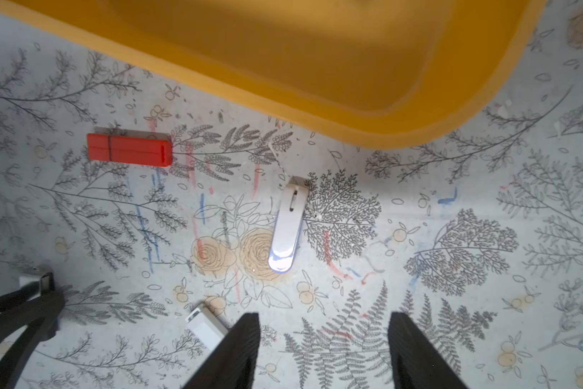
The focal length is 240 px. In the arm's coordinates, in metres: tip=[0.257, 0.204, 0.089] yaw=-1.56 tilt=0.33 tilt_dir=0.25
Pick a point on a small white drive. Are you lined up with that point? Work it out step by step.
Small white drive: at (204, 325)
Going straight down, the gripper lands at: (334, 246)
Error right in the picture ≈ -0.098 m
Error up in the picture ≈ -0.059 m
Picture right, in the arm's axes = (cos(yaw), sin(yaw)) = (cos(-1.56), sin(-1.56)) = (0.011, -1.000)
Picture up, in the arm's axes = (-sin(yaw), cos(yaw)) = (1.000, 0.011)
Move = error right × picture right + error up × picture up = -0.098 × (0.011, -1.000) + (-0.059) × (1.000, 0.011) = (-0.060, 0.097) m
Goal = tip + move = (0.257, 0.204) + (-0.060, 0.097) = (0.197, 0.301) m
Distance to move = √((-0.060)² + 0.097²) = 0.114 m
Lined up (within 0.02 m)? 0.114 ≥ 0.02, so no
